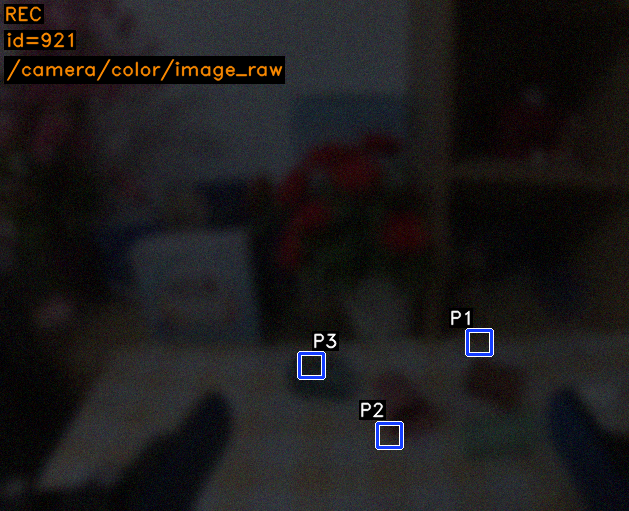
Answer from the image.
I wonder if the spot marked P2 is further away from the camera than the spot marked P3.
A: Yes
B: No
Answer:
B
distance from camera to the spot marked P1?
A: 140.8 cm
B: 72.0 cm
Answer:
B
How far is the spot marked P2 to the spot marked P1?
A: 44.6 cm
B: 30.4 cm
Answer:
B
